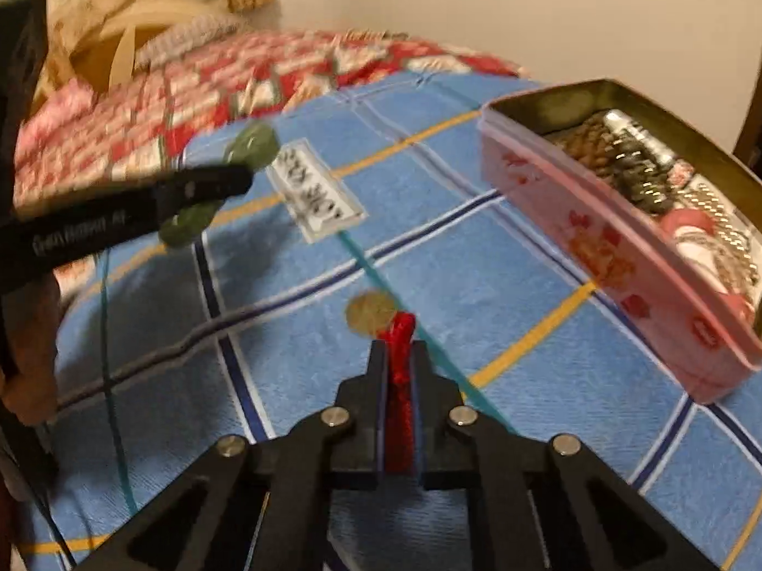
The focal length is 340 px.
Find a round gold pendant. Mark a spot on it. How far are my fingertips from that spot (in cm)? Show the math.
Where the fingertips would meet: pixel (395, 359), depth ≈ 12.9 cm
Round gold pendant: pixel (370, 312), depth ≈ 14.3 cm
Forward = object depth − fingertip depth = 14.3 − 12.9 = 1.4 cm
Right of the fingertips ≈ -1.0 cm
Down from the fingertips ≈ -1.7 cm
Distance = √(forward² + right² + down²) = √(1.4² + (-1.0)² + (-1.7)²) = 2.4 cm
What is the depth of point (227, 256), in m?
0.168
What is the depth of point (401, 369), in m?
0.111
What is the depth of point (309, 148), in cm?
22.6
